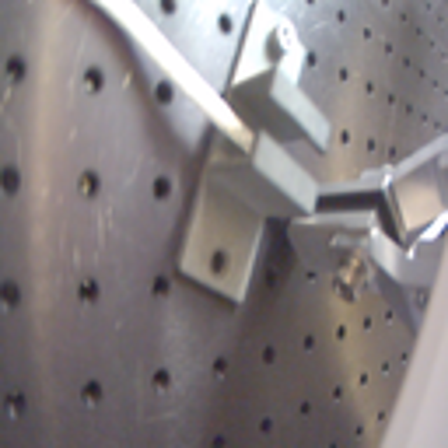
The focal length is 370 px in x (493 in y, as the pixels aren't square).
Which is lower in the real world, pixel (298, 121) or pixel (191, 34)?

pixel (191, 34)

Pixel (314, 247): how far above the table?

2.1 cm

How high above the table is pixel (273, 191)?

2.2 cm

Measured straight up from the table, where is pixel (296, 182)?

2.6 cm

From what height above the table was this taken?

10.5 cm

